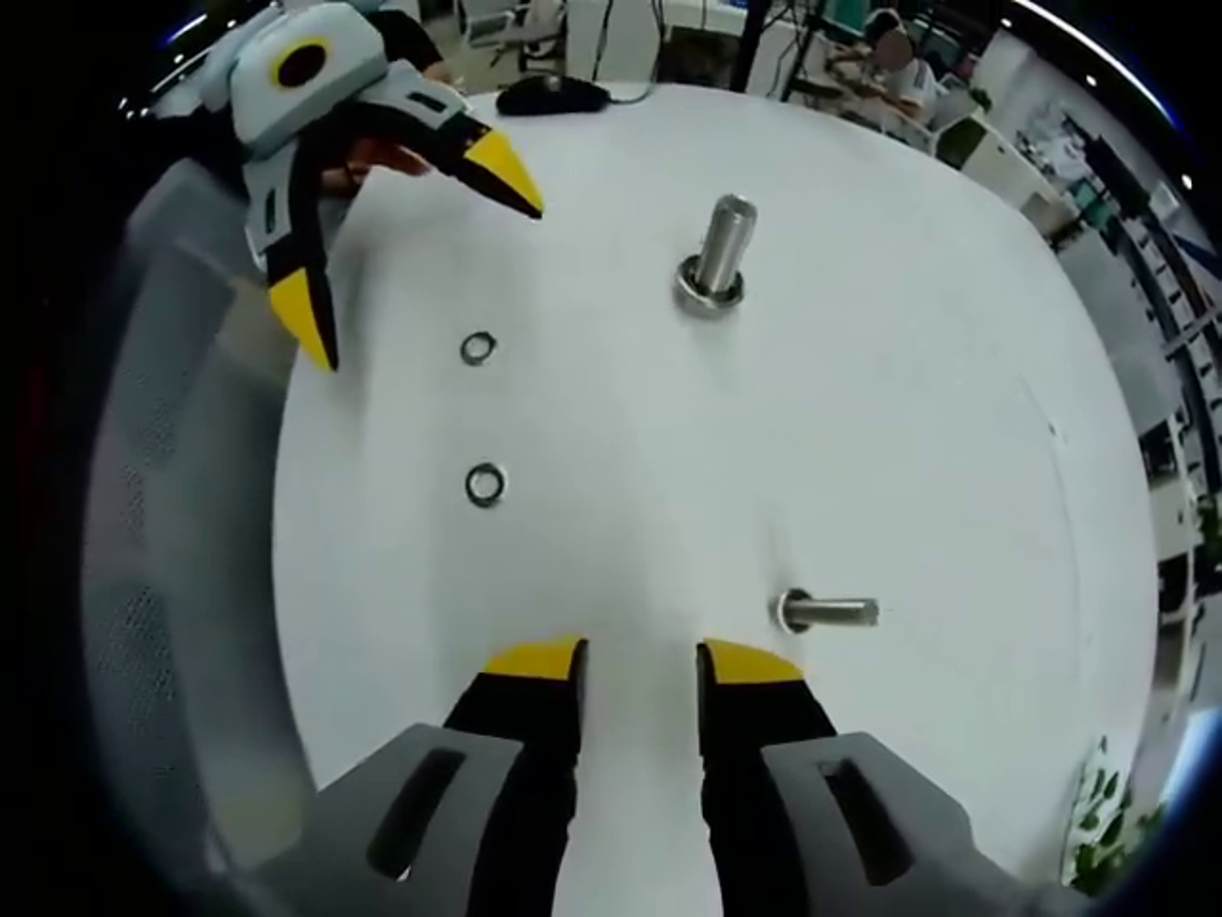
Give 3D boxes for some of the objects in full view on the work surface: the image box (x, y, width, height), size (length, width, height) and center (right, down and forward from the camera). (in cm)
silver metal bolt: [769, 588, 109, 46]; [1.8, 1.7, 6.1]; [7.7, 5.6, 12.7] cm
silver metal bolt: [676, 195, 82, 122]; [3.4, 2.5, 6.6]; [5.0, -9.3, 17.2] cm

